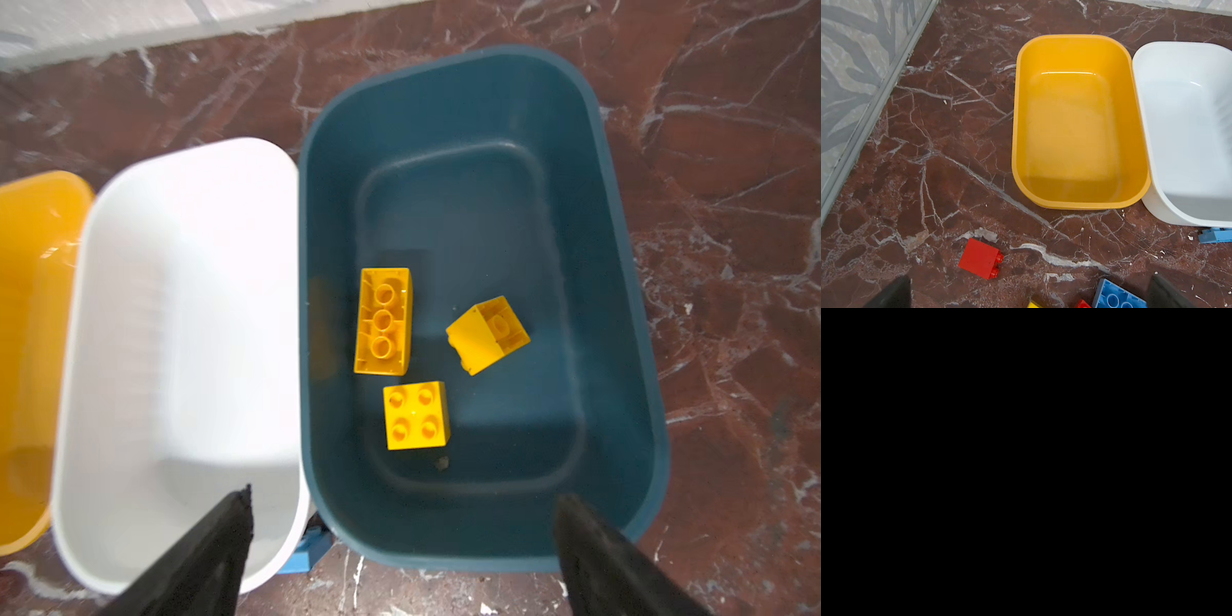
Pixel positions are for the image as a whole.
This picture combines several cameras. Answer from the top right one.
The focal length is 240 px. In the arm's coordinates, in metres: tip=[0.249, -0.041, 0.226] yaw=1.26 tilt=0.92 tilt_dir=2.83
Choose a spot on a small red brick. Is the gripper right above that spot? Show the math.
Small red brick: at (980, 258)
Spot straight below the gripper: (1025, 285)
Error right in the picture ≈ -0.052 m
Error up in the picture ≈ 0.026 m
Picture right, in the arm's axes = (cos(yaw), sin(yaw)) = (cos(1.26), sin(1.26)) = (0.306, 0.952)
Picture up, in the arm's axes = (-sin(yaw), cos(yaw)) = (-0.952, 0.306)
Move = error right × picture right + error up × picture up = -0.052 × (0.306, 0.952) + 0.026 × (-0.952, 0.306) = (-0.041, -0.042) m
Target = tip + move = (0.249, -0.041) + (-0.041, -0.042) = (0.208, -0.083) m
Length of the move = √((-0.041)² + (-0.042)²) = 0.059 m
Lined up (within 0.02 m)? 0.059 ≥ 0.02, so no
